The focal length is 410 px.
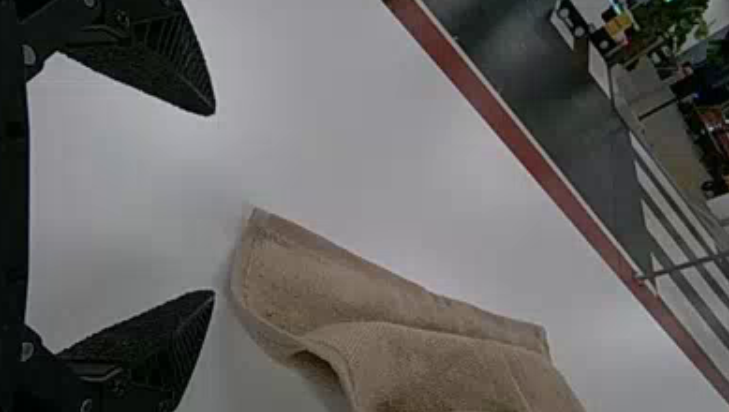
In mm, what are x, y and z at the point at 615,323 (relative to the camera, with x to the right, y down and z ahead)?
(339, 158, 540)

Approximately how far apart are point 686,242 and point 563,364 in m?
5.673

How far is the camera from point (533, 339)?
0.395 meters

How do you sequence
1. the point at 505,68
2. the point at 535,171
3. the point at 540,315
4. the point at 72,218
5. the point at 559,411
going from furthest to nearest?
the point at 505,68 → the point at 535,171 → the point at 540,315 → the point at 559,411 → the point at 72,218

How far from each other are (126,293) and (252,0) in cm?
28.0

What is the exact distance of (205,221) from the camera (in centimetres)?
24.3

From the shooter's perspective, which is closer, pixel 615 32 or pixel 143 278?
pixel 143 278

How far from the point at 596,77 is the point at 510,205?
6.695 m

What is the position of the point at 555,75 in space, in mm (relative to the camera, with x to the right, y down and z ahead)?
(2134, -1456, 4464)

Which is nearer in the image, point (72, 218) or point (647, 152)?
point (72, 218)

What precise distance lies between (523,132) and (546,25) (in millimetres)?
3303

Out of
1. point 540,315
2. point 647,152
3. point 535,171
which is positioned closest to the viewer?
point 540,315

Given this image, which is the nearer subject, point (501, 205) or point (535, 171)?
point (501, 205)

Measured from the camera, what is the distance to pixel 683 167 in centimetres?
670.8

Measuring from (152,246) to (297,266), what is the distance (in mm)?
88

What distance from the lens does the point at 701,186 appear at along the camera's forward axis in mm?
6875

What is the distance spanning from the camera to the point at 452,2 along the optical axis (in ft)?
10.894

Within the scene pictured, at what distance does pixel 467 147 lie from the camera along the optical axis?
49.7 cm

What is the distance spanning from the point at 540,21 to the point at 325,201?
5.973 metres

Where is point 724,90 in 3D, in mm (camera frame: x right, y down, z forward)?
(8108, -2601, 8927)

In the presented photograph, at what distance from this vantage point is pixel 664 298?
3317mm

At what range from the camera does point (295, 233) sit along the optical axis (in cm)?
27.9

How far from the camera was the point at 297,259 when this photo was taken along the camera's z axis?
0.892 ft
